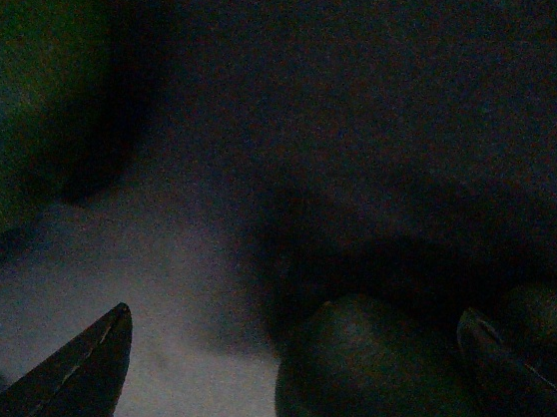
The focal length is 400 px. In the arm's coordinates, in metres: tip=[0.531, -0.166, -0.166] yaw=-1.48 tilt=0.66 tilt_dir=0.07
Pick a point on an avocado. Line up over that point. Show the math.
Avocado: at (382, 387)
Going straight down, the gripper lands at: (281, 311)
Offset right in the image ≈ 0.020 m
Offset up in the image ≈ -0.014 m
Image right, in the arm's axes = (cos(yaw), sin(yaw)) = (cos(-1.48), sin(-1.48)) = (0.091, -0.996)
Image up, in the arm's axes = (-sin(yaw), cos(yaw)) = (0.996, 0.091)
Move = offset right × image right + offset up × image up = 0.020 × (0.091, -0.996) + (-0.014) × (0.996, 0.091) = (-0.012, -0.021) m
New position = tip + move = (0.531, -0.166) + (-0.012, -0.021) = (0.519, -0.187) m
Distance to move = √((-0.012)² + (-0.021)²) = 0.024 m
Lined up to begin with (within 0.02 m)? 0.024 ≥ 0.02, so no
